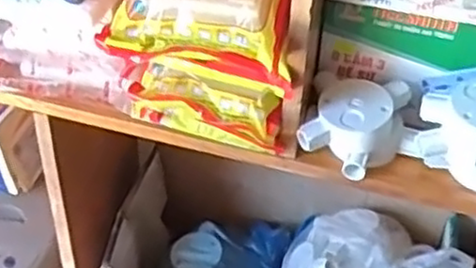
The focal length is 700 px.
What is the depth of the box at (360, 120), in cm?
62.6
